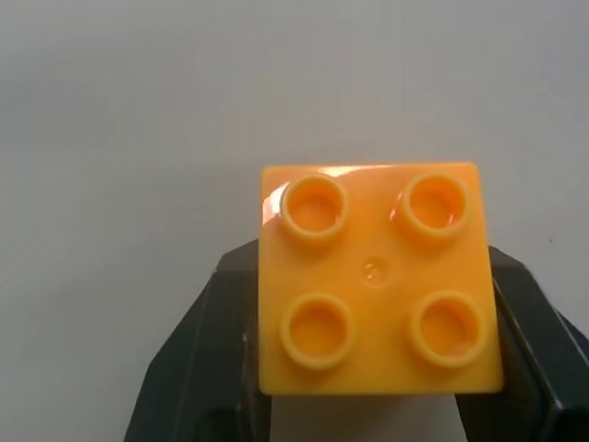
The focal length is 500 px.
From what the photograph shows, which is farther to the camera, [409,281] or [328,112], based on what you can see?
[328,112]

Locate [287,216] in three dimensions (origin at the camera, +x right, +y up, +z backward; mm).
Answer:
(-1, 1, -75)

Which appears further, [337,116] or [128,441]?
[337,116]

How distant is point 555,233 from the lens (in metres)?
0.103

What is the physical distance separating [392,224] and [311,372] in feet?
0.082

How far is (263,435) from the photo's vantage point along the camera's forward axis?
0.243ft

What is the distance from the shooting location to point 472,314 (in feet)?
0.227

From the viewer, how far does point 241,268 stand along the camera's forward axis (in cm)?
8.1

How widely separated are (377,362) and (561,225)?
58 mm

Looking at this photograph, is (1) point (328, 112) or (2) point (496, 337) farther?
(1) point (328, 112)

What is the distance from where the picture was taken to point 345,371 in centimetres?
7.1

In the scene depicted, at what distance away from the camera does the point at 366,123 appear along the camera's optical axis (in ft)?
0.393

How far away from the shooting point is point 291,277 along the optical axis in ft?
0.248

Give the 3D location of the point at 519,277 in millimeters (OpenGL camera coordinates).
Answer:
(35, -9, -77)

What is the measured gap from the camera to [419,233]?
2.86 inches

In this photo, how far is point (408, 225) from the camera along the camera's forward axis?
7.3 cm

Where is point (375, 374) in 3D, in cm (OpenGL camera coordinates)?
(1.1, -2.1, -7.0)

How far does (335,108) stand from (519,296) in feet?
0.217
